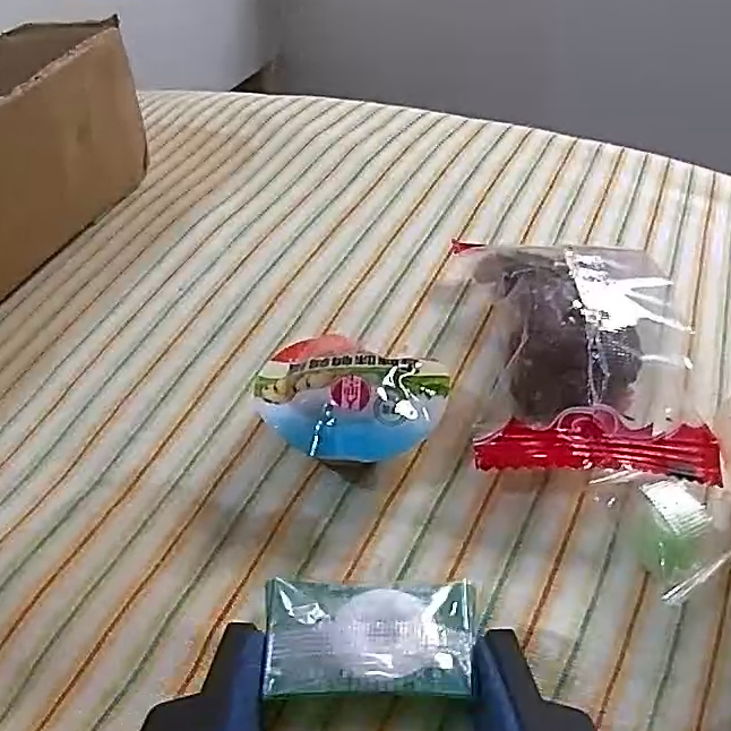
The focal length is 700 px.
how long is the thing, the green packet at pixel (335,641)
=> Somewhere around 34 millimetres.
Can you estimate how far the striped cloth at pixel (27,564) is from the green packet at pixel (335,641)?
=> Approximately 71 millimetres.
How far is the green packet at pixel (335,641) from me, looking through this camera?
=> I'd say 112 millimetres.
